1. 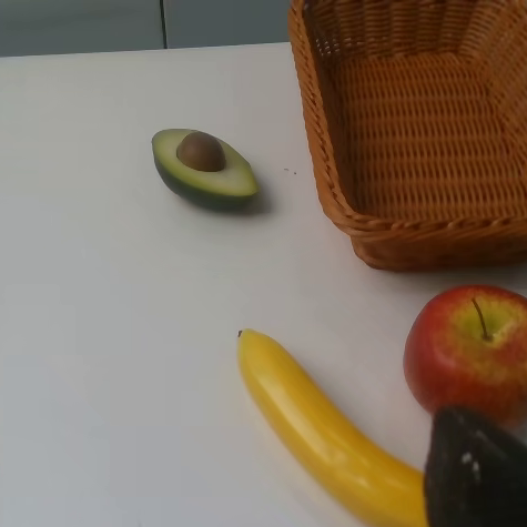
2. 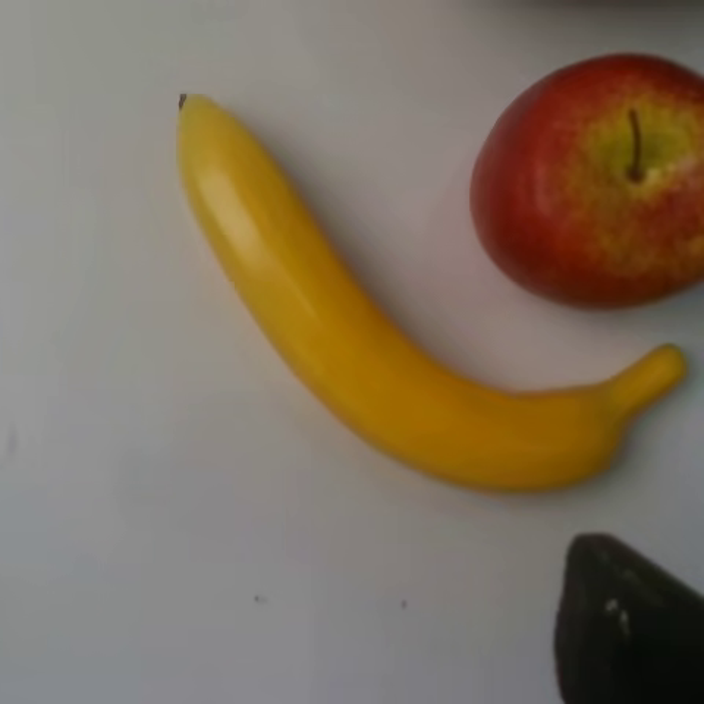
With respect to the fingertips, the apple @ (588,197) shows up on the right side of the frame.
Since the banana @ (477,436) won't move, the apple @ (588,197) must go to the left in the image to meet it.
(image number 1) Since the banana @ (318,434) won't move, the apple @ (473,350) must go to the left in the image to meet it.
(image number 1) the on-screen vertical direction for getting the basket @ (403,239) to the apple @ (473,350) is down
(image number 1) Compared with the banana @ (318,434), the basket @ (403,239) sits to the right in the photo.
